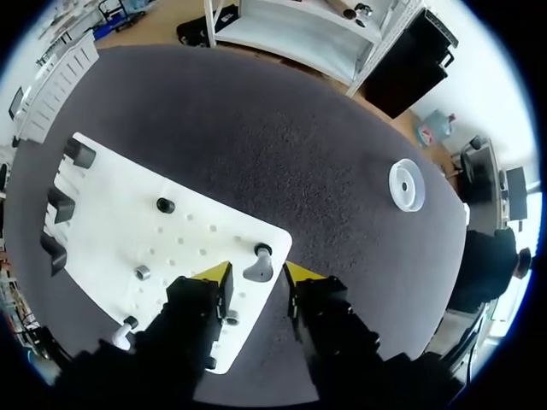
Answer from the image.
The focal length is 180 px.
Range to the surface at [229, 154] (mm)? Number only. 147
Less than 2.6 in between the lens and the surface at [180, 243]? No.
